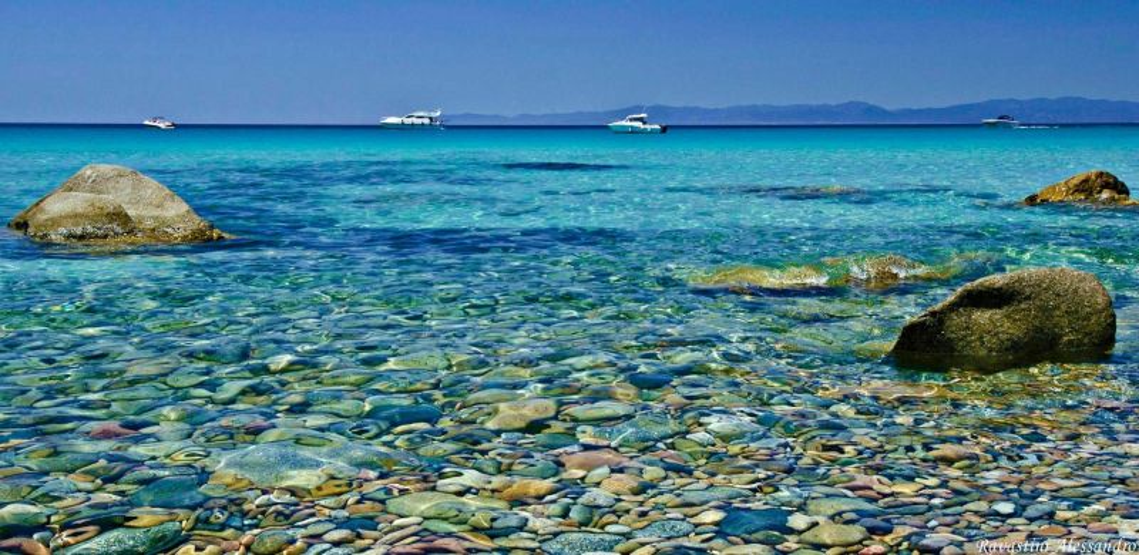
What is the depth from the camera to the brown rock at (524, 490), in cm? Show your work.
Edge pixels: (498, 493), (557, 489)
Actual span across the view ≈ 37.5 cm
Span in the image = √((557 - 498)² + (493 - 489)²) = 59 px
Focal length ≈ 940 px
Depth = focal length × actual span / span in the image = 940 × 37.5 / 59 = 597.5 cm
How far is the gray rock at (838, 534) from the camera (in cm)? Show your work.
Edge pixels: (800, 535), (869, 535)
Actual span across the view ≈ 38.6 cm
Span in the image = 869 - 800 = 69 px
Depth = focal length × actual span / span in the image = 940 × 38.6 / 69 = 525.9 cm
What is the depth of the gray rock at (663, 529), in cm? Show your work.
Edge pixels: (634, 532), (693, 532)
Actual span across the view ≈ 33.9 cm
Span in the image = 693 - 634 = 59 px
Depth = focal length × actual span / span in the image = 940 × 33.9 / 59 = 540.1 cm
